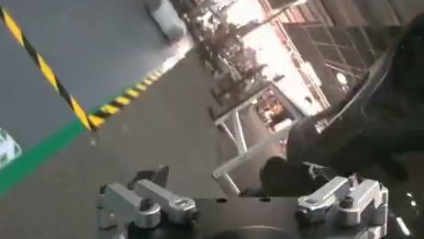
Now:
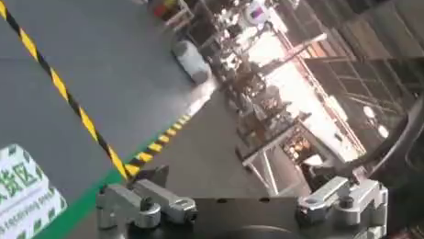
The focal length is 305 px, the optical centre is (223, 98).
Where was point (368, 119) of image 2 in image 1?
[340, 85]
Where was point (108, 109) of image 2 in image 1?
[71, 59]
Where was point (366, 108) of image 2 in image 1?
[339, 75]
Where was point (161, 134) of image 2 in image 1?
[129, 88]
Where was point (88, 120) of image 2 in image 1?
[48, 69]
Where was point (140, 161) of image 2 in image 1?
[106, 113]
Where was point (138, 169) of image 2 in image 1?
[103, 122]
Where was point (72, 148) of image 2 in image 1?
[29, 95]
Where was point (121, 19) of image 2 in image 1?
out of view
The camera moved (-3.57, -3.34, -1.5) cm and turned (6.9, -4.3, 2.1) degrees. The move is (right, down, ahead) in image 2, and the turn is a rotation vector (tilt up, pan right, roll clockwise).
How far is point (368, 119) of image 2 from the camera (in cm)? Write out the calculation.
In image 1: (340, 85)
Lens distortion: small
With the camera's turn undone = (340, 85) rotated by (-6.9, 4.3, -2.1) degrees = (367, 117)
Parallax in y = 117 − 119 = -2 px, too small to triangulate
Depth ≈ 613.7 cm
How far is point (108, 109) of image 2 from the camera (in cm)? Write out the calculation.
In image 1: (71, 59)
Lens distortion: small
With the camera's turn undone = (71, 59) rotated by (-6.9, 4.3, -2.1) degrees = (99, 102)
Parallax in x = 99 − 108 = -9 px, too small to triangulate
Depth ≈ 136.5 cm
